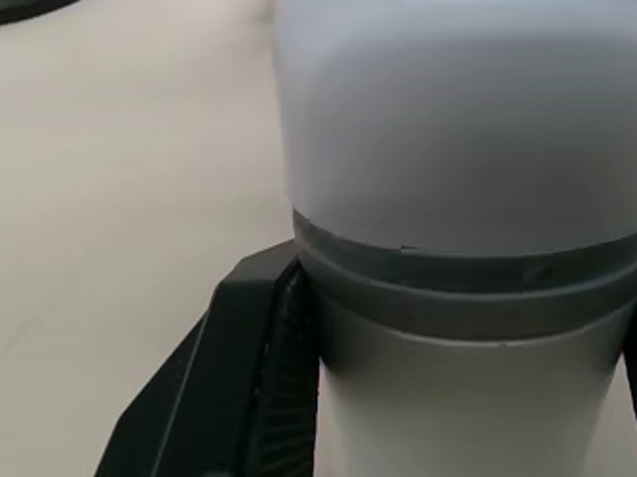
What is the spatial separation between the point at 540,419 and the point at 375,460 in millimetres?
24

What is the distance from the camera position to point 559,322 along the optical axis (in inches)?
2.84

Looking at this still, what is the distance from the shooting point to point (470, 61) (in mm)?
62

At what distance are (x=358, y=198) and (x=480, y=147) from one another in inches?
0.50

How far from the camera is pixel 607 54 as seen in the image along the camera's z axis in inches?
2.41

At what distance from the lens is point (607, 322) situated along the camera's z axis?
0.08 m

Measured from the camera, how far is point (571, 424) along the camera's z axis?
8.8cm

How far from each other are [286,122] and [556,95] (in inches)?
1.08

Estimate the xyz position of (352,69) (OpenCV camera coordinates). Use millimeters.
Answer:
(3, -15, 66)

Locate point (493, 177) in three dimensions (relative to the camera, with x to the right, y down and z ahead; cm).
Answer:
(1.5, -0.5, 6.5)

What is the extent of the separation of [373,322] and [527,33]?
33 mm

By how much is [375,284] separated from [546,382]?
22 millimetres

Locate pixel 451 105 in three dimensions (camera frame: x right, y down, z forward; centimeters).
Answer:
(1.1, -1.1, 6.3)

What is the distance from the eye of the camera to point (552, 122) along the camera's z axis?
63mm

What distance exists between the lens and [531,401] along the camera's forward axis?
0.264 feet

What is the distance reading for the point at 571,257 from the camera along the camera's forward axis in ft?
0.23

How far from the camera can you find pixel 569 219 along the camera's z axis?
0.07 meters
